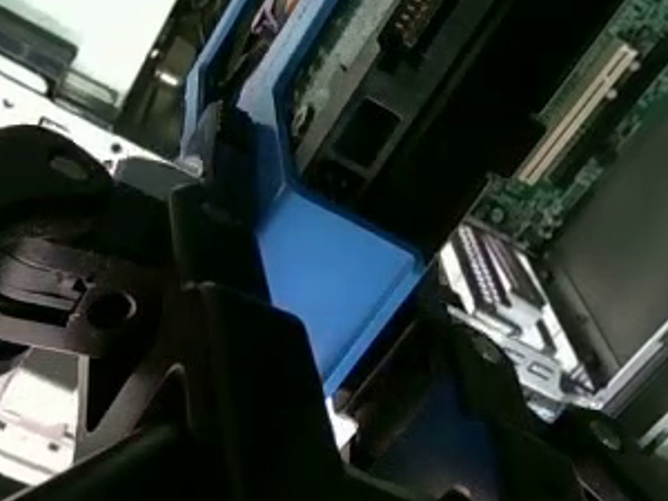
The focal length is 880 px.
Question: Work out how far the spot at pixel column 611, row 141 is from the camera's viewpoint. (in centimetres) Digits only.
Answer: 49.0

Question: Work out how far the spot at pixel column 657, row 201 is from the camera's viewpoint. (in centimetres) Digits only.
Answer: 43.2

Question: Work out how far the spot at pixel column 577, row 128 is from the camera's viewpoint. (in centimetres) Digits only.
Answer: 47.6

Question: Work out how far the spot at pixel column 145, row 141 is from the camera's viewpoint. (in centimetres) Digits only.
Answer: 31.9

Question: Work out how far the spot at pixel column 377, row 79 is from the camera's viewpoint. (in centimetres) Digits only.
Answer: 13.1

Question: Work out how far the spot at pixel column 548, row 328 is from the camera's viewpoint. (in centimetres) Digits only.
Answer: 43.9

